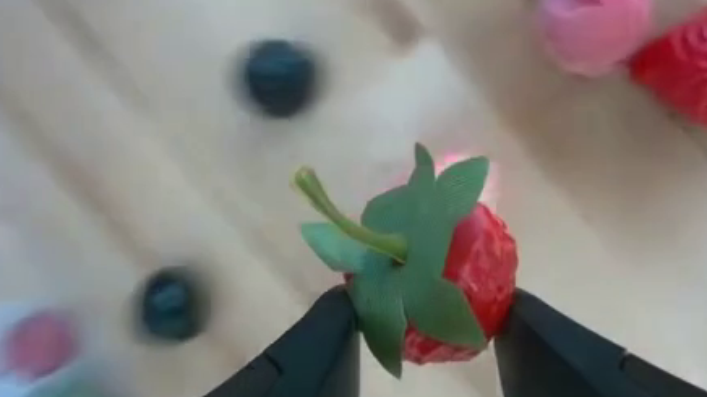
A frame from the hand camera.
Distance of the spot at pixel <464, 57> from the lens? Give it in metres. Just the number. 0.15
Estimate how far from the lens the spot at pixel <425, 136> is. Give it in metres. Just the number. 0.16
Checking: how far is the spot at pixel <18, 136> from my camera right now? Give it in metres. Just the number. 0.21
Checking: how far is the spot at pixel <430, 370> from my camera right now? Give it in metres. Just the number. 0.18
The spot at pixel <276, 383> — depth? Give it in metres. Just the number. 0.06
